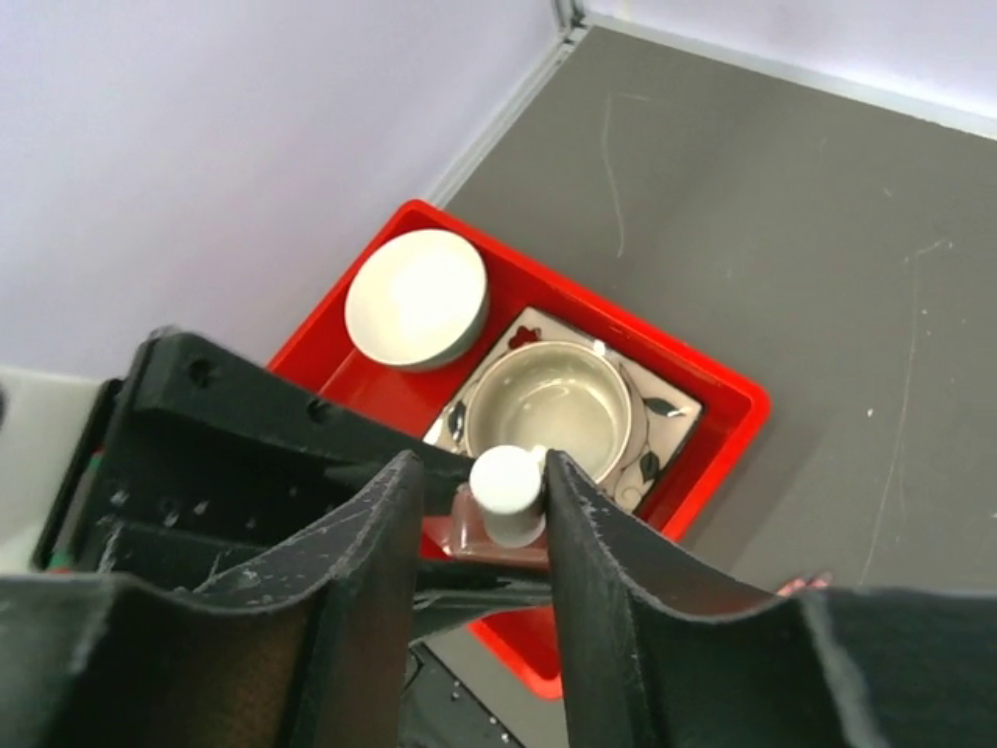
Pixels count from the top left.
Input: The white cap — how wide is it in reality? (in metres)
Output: 0.014
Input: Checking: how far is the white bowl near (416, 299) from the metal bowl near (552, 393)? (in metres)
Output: 0.173
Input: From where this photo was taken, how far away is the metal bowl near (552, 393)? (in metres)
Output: 0.576
